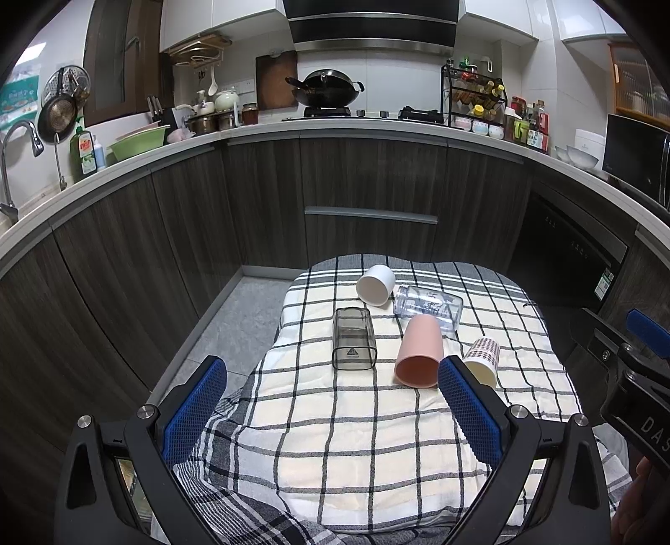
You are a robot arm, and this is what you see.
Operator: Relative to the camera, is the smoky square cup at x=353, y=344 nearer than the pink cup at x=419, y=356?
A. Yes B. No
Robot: B
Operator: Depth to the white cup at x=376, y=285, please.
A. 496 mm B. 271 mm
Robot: A
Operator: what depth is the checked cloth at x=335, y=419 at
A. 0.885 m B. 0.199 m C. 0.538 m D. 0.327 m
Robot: D
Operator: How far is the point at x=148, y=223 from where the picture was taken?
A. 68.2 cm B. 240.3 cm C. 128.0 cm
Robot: A
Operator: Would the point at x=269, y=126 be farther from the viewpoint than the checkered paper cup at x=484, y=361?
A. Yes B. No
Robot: A
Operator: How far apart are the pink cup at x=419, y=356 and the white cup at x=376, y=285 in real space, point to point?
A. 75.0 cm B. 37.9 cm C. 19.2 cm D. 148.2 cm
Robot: C
